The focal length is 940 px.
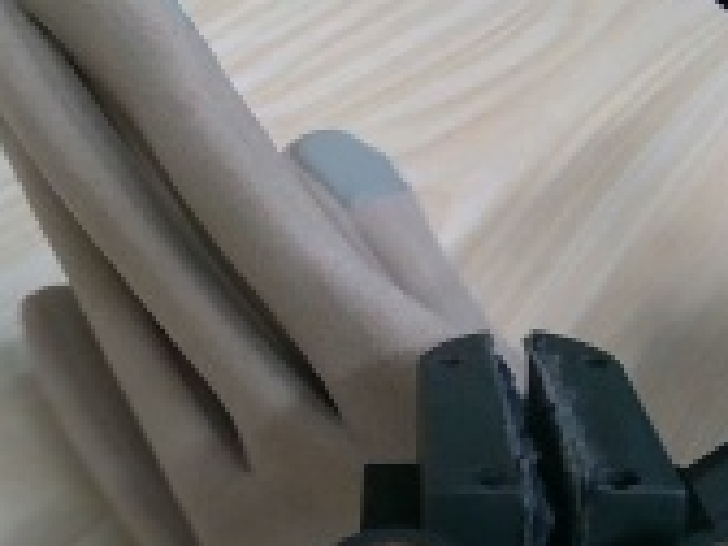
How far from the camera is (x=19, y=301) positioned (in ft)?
0.621

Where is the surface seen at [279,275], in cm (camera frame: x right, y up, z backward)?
(-1.0, -0.1, -11.9)

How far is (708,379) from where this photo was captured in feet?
0.830

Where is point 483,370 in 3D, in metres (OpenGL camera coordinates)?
(0.013, -0.010, -0.097)

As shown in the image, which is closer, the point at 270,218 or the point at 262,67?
the point at 270,218

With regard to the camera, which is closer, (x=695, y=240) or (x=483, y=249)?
(x=483, y=249)

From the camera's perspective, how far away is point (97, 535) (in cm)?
16.5

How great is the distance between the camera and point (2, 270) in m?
0.192

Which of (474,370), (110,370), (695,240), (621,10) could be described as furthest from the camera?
(621,10)

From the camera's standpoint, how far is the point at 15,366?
18.0 cm

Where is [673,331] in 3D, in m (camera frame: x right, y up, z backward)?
(0.087, -0.017, -0.259)

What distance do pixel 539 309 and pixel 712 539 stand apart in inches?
6.82

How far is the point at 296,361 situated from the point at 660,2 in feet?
1.006

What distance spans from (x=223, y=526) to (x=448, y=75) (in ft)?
0.620

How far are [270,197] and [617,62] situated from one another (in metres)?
0.250

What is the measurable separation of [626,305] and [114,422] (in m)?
0.150

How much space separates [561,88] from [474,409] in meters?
0.244

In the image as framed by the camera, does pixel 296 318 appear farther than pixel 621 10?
No

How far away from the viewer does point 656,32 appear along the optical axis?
0.365m

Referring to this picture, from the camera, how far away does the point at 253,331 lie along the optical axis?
0.433ft

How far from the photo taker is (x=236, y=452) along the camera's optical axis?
142 mm

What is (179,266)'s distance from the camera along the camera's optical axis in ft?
0.439

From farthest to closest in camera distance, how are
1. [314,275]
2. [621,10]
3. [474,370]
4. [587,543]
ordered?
[621,10]
[314,275]
[474,370]
[587,543]
